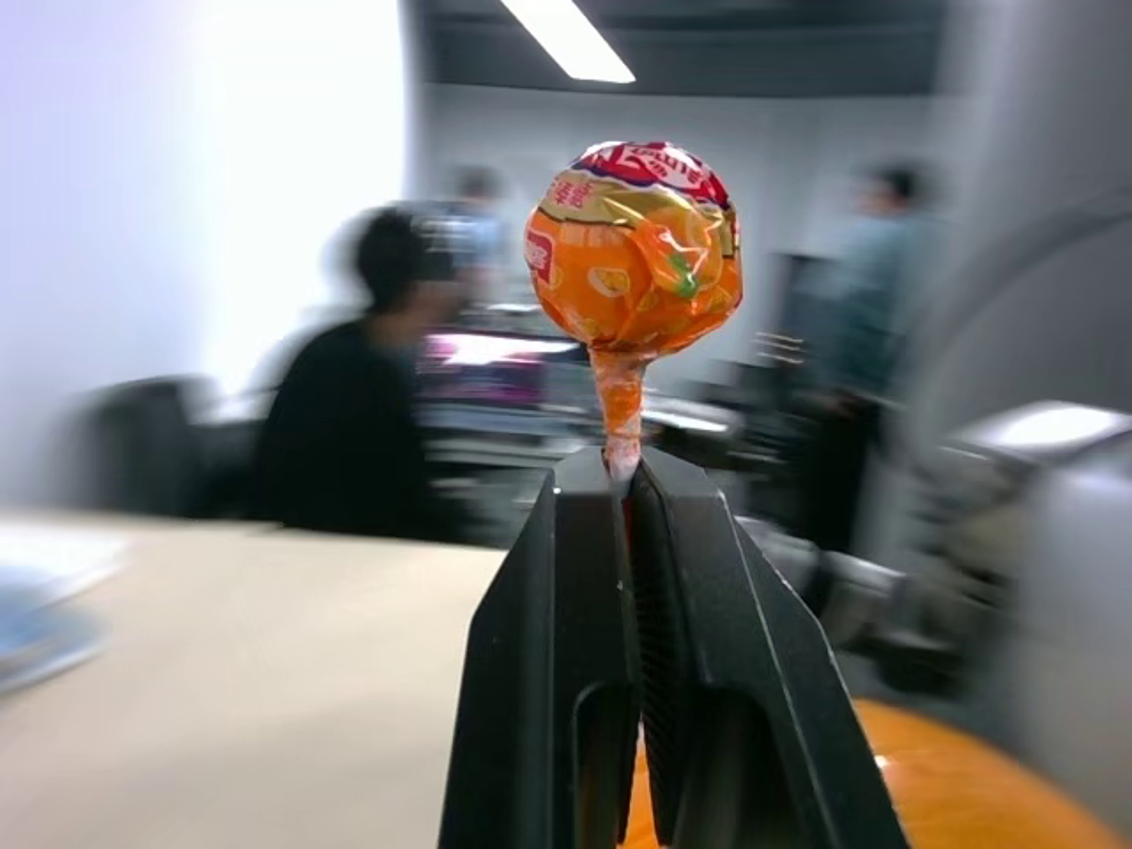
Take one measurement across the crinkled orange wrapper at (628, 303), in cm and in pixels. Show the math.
True size ≈ 2.7 cm
Edges: (565, 330), (740, 257)
Apparent size = √((740 − 565)² + (330 − 257)²) = 190 px
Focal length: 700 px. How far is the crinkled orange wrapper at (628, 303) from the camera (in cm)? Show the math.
Distance from the camera = focal length × true size ÷ apparent size = 700 × 2.7 ÷ 190 = 9.9 cm
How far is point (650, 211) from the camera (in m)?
0.09
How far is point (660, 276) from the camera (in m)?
0.09
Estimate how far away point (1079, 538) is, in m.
0.28
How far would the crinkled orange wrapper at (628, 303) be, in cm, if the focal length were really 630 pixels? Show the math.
Distance from the camera = focal length × true size ÷ apparent size = 630 × 2.7 ÷ 190 = 9.0 cm
